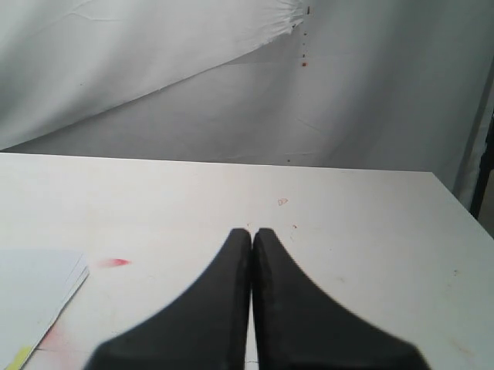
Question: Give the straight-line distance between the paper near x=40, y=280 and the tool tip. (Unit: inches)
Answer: approx. 14.1 inches

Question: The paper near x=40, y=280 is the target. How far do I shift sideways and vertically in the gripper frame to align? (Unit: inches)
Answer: left 8.3 inches / down 6.8 inches

